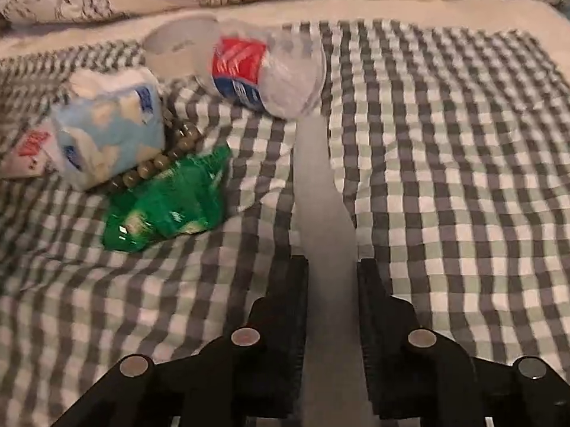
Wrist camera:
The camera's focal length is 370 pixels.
Suppose the picture is reflected across a vertical line. Would the plastic bottle located at [271, 71] then sit to the left or right of the blue-and-white tissue pack? left
When the plastic bottle located at [271, 71] is pulled away from the green packet located at [176, 201], which side of the plastic bottle located at [271, 71] goes first, right or left? right
Suppose you tipped the photo onto its side so its top edge faced right. Which of the plastic bottle located at [271, 71] or the green packet located at [176, 201] would sit nearer the left edge? the green packet
Suppose a robot must pull the blue-and-white tissue pack, not push it, so it lines up with the image centre. Which side of the blue-and-white tissue pack should the gripper hold, left or right? right
